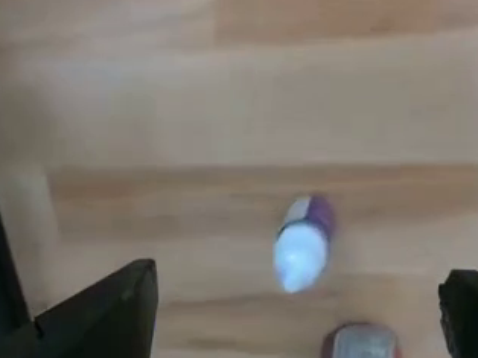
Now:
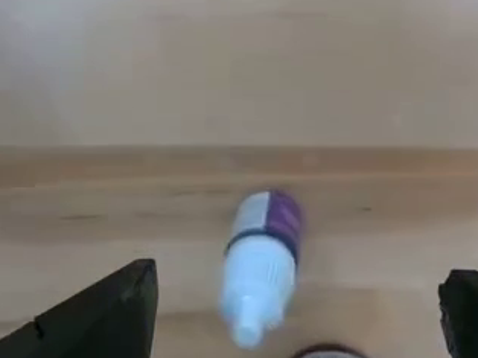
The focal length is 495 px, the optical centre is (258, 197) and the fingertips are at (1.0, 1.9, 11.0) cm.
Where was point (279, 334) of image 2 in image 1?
[318, 313]
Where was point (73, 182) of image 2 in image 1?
[168, 191]
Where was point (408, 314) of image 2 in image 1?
[422, 294]
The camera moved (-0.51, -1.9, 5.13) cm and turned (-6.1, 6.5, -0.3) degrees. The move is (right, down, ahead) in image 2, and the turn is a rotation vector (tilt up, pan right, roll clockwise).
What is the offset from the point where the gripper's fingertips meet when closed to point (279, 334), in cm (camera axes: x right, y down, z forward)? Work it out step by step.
Same point in image 1: (318, 313)
Lens distortion: small
With the camera's turn undone = (318, 313) rotated by (6.1, -6.5, 0.3) degrees = (260, 258)
Disparity in y = 258 - 334 = -76 px
Pixels from centre = 258 - 197 = 61 px
Depth = (focal length × move down - pixels from centre × move ahead) / disparity = (495 × (-1.9) - 61 × 5.13) / (-76) = (-940.5 - 312.93) / (-76) = -1253.43 / (-76) = 16.5 cm
Right of the camera = (x - centre x) × depth / focal length = (279 - 258) × 16.5 / 495 = 0.7 cm
Down from the camera = (y - centre y) × depth / focal length = (334 - 197) × 16.5 / 495 = 4.6 cm
From the fingertips = (right, down, depth) - fingertips = (0.7, 4.6, 16.5) - (1.0, 1.9, 11.0) = (-0.3, 2.7, 5.5) cm
Is that point where the fingertips would close? no
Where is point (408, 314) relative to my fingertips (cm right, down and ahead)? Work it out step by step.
Same point in image 1: (422, 294)
Lens distortion: small
With the camera's turn undone = (422, 294) rotated by (6.1, -6.5, 0.3) degrees = (359, 239)
Disparity in y = 239 - 314 = -75 px
Pixels from centre = 239 - 197 = 42 px
Depth = (focal length × move down - pixels from centre × move ahead) / disparity = (495 × (-1.9) - 42 × 5.13) / (-75) = (-940.5 - 215.46) / (-75) = -1155.96 / (-75) = 15.4 cm
Right of the camera = (x - centre x) × depth / focal length = (408 - 258) × 15.4 / 495 = 4.7 cm
Down from the camera = (y - centre y) × depth / focal length = (314 - 197) × 15.4 / 495 = 3.6 cm
From the fingertips = (right, down, depth) - fingertips = (4.7, 3.6, 15.4) - (1.0, 1.9, 11.0) = (3.7, 1.7, 4.4) cm
Is that point where the fingertips would close? no
